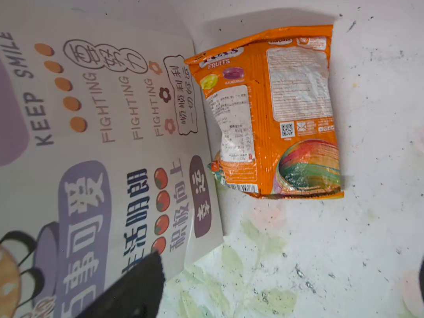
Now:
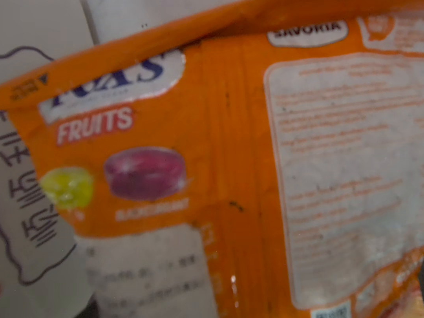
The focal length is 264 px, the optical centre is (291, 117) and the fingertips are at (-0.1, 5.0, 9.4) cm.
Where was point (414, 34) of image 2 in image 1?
[316, 43]
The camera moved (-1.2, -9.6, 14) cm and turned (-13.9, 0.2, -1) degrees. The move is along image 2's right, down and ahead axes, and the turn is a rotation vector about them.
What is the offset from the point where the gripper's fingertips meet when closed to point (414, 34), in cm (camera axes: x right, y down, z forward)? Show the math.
In image 1: (316, 43)
Lens distortion: small
With the camera's turn undone = (316, 43) rotated by (13.9, -0.2, 1) degrees = (320, -32)
Parallax in x = 320 - 414 = -94 px
Pixels from centre = 320 - 291 = 29 px
Depth = (focal length * move right - pixels from centre * move ahead) / parallax = (264 * (-1.2) - 29 * 14) / (-94) = (-316.8 - 406) / (-94) = -722.8 / (-94) = 7.7 cm
Right of the camera = (x - centre x) * depth / focal length = (414 - 291) * 7.7 / 264 = 3.6 cm
Down from the camera = (y - centre y) * depth / focal length = (34 - 117) * 7.7 / 264 = -2.4 cm
From the fingertips = (right, down, depth) - fingertips = (3.6, -2.4, 7.7) - (-0.1, 5.0, 9.4) = (3.7, -7.4, -1.7) cm
If I closed now, would that point be between the fingertips? no
